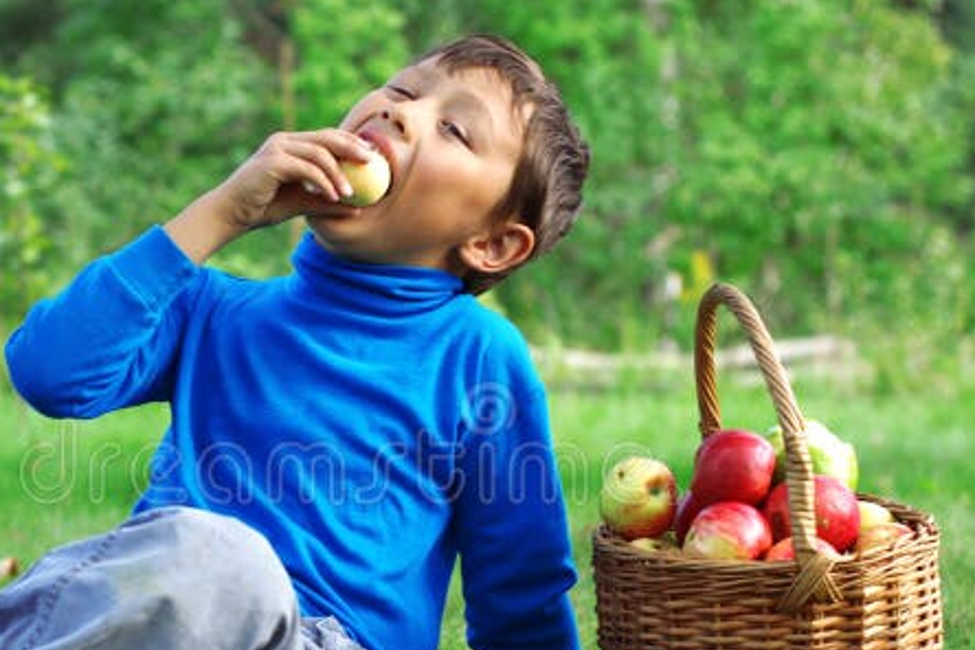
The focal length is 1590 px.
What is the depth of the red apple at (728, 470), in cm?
249.4
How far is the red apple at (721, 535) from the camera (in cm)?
235.2
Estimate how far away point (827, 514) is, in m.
2.361
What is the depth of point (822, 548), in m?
2.361
